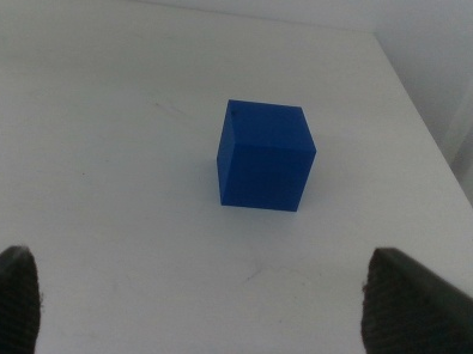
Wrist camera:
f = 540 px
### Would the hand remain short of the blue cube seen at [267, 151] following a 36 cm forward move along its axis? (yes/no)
no

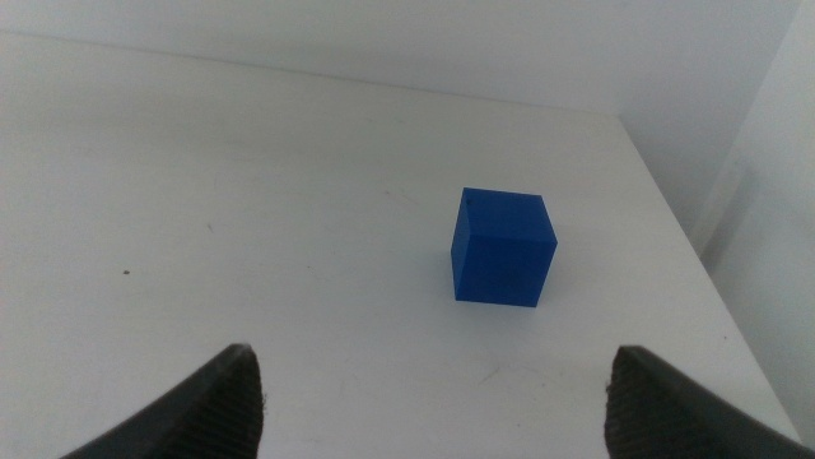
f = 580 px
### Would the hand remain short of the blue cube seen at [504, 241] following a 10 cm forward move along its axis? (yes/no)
yes

